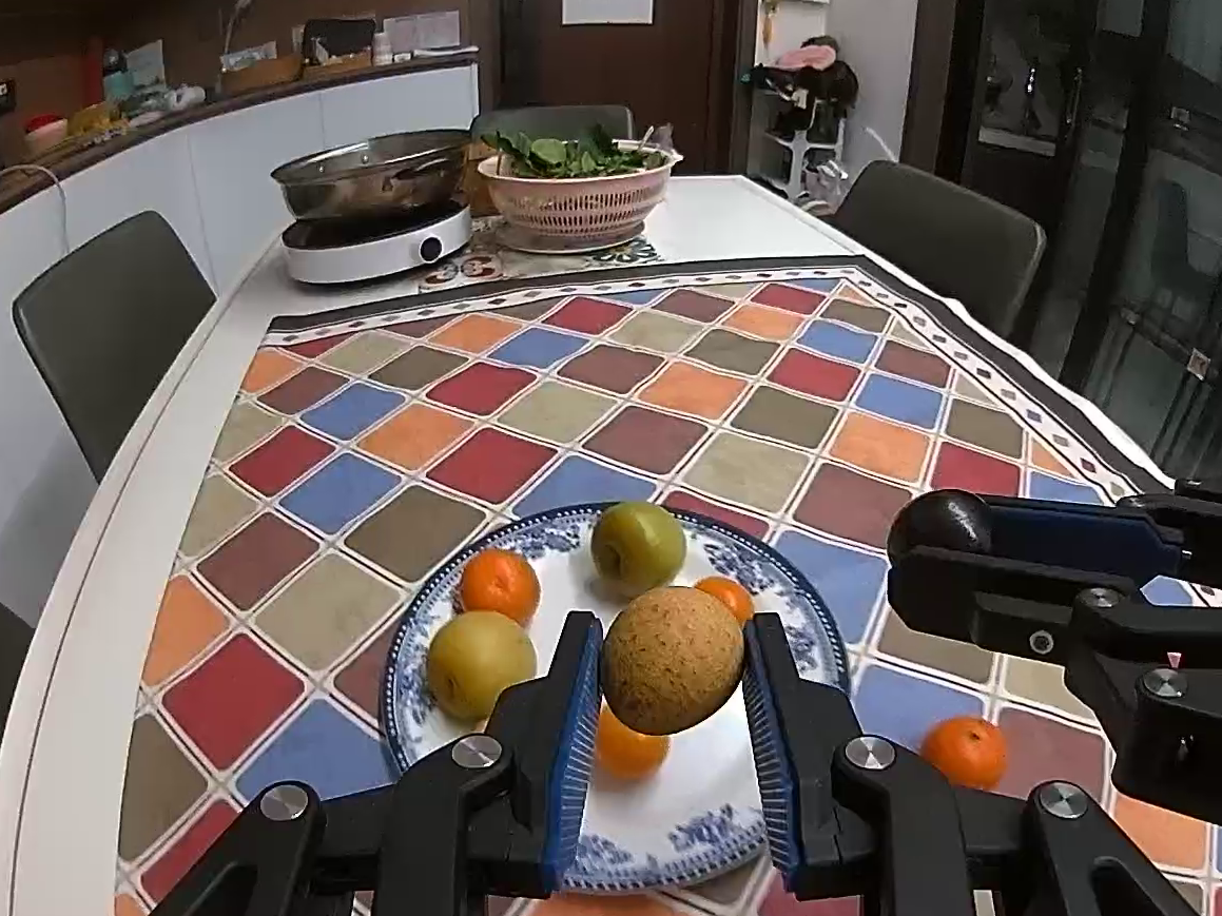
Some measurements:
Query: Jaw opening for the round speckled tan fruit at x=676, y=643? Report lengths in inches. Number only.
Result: 1.0
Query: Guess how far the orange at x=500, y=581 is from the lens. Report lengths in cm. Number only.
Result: 29.7
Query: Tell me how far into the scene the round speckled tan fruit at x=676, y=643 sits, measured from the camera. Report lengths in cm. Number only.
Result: 10.7
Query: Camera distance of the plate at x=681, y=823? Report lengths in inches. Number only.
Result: 9.1
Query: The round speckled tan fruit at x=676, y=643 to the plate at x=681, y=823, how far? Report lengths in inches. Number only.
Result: 6.6
